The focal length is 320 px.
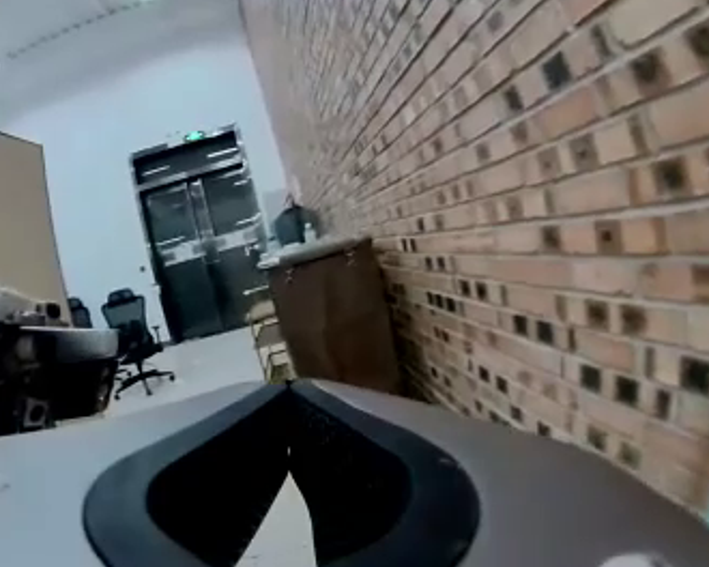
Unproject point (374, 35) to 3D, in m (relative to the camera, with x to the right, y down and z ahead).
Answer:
(0.087, -0.712, 0.787)

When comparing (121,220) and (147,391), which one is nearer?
(147,391)

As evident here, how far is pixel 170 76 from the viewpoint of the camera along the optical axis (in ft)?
12.93

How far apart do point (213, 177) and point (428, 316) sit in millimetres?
4398

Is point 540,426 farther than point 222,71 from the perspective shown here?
No

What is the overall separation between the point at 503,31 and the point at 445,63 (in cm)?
18.3

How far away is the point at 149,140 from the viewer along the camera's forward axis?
13.151ft

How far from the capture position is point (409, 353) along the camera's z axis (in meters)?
1.45

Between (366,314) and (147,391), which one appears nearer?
(366,314)

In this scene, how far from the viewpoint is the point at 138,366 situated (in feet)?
9.50

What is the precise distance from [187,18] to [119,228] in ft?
12.45

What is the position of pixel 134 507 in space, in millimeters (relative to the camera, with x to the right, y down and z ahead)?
(-33, 38, 41)

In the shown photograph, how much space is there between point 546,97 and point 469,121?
0.20m

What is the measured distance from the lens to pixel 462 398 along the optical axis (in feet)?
3.43

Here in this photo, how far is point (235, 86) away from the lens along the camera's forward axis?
426.4 cm

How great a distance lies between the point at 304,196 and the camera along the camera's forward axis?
3.16 metres

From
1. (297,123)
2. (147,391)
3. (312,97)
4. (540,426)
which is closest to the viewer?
(540,426)

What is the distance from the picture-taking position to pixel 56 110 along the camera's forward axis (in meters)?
3.42

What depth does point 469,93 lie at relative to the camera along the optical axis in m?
0.57

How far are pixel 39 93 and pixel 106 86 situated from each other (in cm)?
133.0

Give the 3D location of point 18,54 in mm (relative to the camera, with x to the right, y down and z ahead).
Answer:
(-5810, -3854, 2891)

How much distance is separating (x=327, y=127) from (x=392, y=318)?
103.3cm

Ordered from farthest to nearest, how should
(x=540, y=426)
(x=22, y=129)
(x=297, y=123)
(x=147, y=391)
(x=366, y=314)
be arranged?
(x=22, y=129) > (x=147, y=391) > (x=297, y=123) > (x=366, y=314) > (x=540, y=426)
